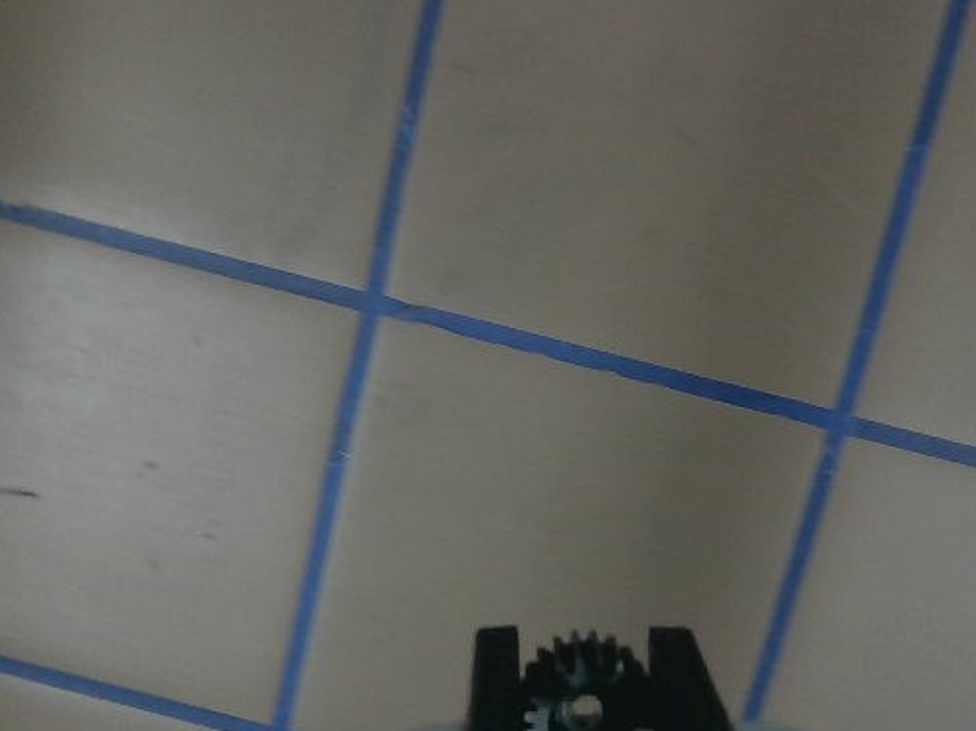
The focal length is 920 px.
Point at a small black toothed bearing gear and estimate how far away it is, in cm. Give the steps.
Location: (583, 682)
Endpoints: (531, 709), (645, 705)
Size in pixels = sqrt((645 - 531)^2 + (709 - 705)^2) = 114 px
Real size ≈ 1.7 cm
Distance = focal length * real size / size in pixels = 920 * 1.7 / 114 = 13.7 cm
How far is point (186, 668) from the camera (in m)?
0.492
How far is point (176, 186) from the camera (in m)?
0.453
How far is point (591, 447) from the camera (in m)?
0.464
